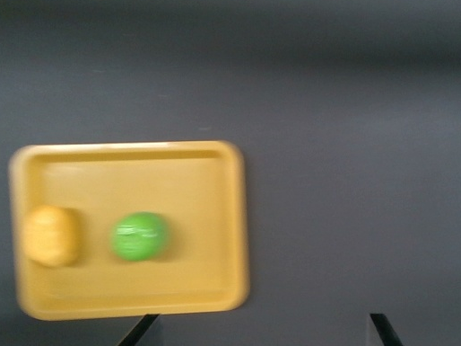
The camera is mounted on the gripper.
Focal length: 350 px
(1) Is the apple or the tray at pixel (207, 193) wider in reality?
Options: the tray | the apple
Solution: the tray
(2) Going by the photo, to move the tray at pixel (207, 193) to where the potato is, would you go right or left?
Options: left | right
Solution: left
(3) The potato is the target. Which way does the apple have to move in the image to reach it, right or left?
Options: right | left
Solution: left
